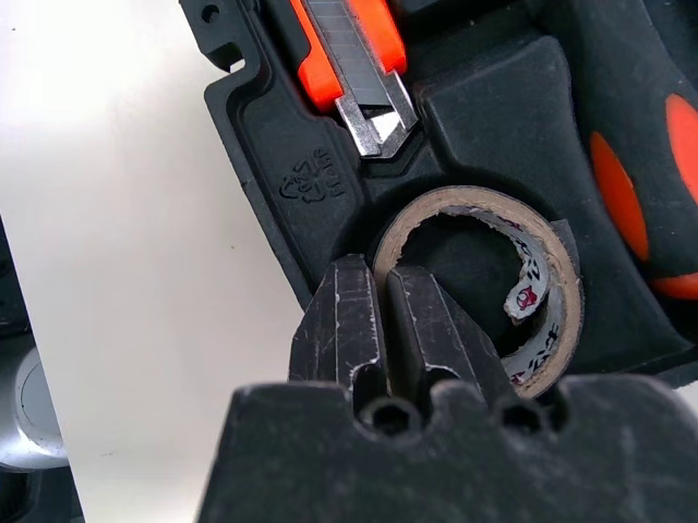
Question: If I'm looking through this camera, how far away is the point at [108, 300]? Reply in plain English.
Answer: I'd say 14.0 centimetres.

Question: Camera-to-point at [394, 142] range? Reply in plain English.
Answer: Depth: 10.5 centimetres.

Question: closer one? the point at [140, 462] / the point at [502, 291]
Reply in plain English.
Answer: The point at [502, 291], it seems.

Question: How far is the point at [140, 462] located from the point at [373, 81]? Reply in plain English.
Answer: ~13.3 centimetres

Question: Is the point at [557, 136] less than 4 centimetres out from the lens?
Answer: No.

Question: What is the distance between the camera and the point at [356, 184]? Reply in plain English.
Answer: Depth: 10.4 centimetres.

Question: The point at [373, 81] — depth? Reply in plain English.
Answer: It's 10.5 centimetres away.

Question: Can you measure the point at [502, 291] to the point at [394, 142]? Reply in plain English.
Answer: Straight line: 4.6 centimetres.

